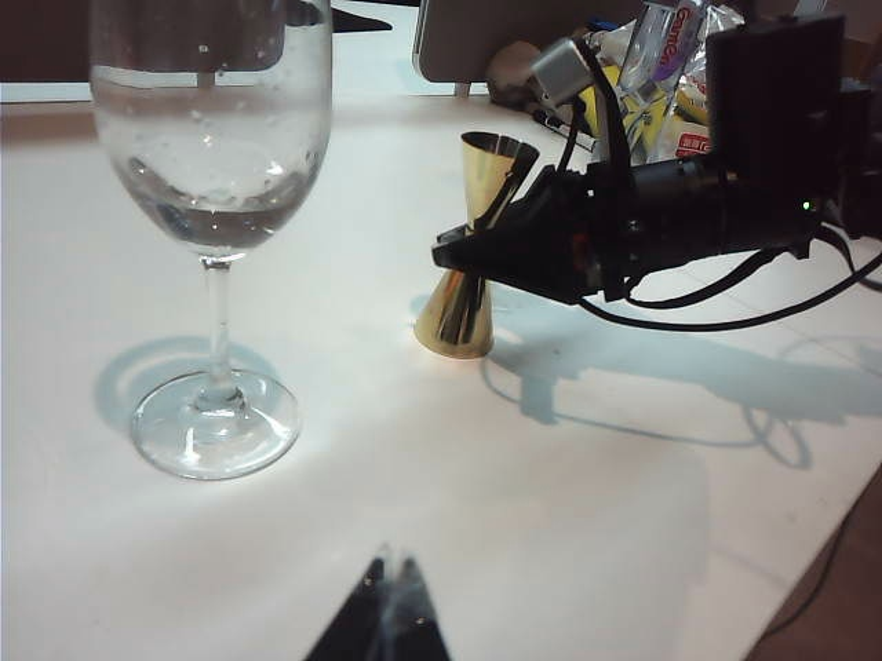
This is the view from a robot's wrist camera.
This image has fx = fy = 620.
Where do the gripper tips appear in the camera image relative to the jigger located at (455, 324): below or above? below
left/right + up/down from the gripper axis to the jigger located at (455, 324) right: 0.008 meters, down: 0.098 meters
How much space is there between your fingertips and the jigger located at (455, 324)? 0.283 meters
